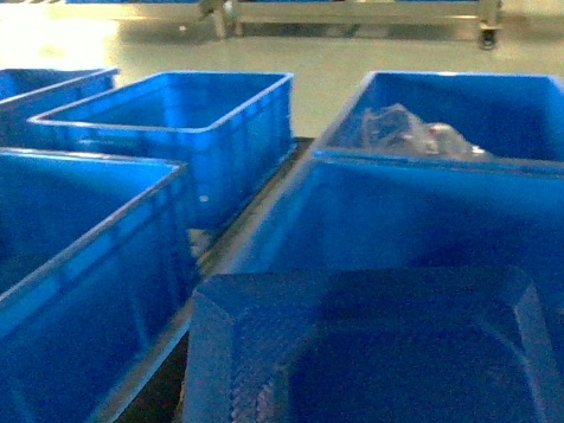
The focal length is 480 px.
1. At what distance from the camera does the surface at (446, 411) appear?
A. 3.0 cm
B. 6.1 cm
B. 6.1 cm
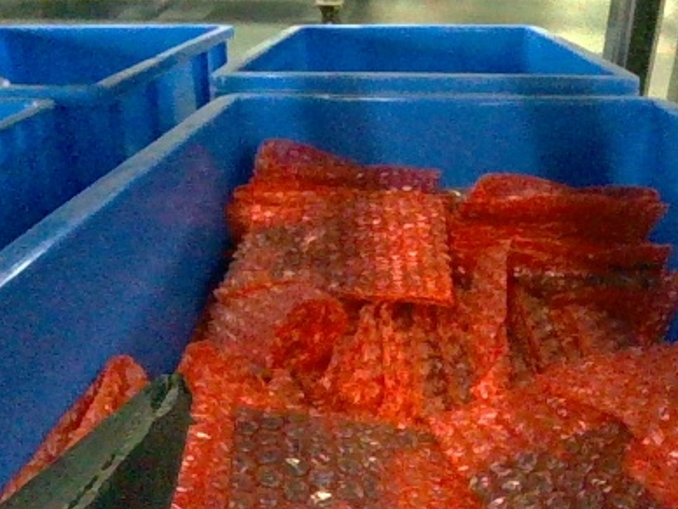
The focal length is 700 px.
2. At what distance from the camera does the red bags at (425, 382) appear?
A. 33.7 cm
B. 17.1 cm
A. 33.7 cm
